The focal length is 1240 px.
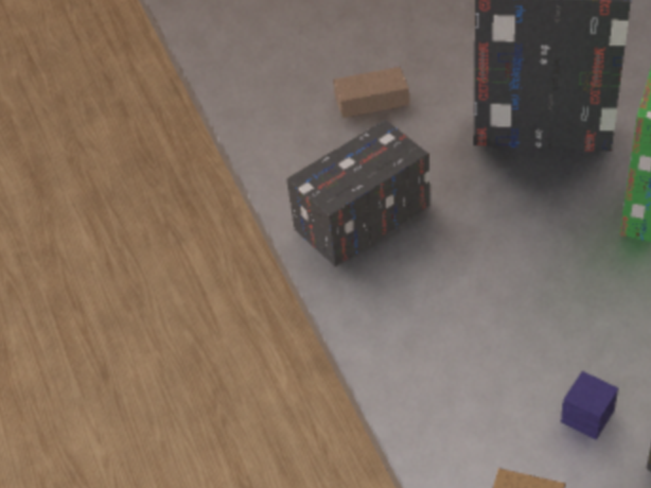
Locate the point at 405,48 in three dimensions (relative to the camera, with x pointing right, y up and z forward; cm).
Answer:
(9.5, 23.1, 145.9)

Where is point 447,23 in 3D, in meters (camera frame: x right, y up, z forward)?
(0.147, 0.265, 1.484)

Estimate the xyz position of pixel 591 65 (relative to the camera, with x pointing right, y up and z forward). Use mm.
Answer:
(269, 182, 1235)

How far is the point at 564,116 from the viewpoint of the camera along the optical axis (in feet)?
4.238

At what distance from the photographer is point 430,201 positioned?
128.4 cm

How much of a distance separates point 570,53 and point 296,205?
12.38 inches

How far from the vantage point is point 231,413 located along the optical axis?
6.173ft

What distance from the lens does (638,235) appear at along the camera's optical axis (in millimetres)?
1230

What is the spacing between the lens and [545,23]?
3.951 ft

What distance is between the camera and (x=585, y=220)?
125.8cm

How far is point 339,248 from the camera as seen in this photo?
122.9cm

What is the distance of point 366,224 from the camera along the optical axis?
4.046 feet

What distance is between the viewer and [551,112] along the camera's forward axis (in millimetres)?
1290
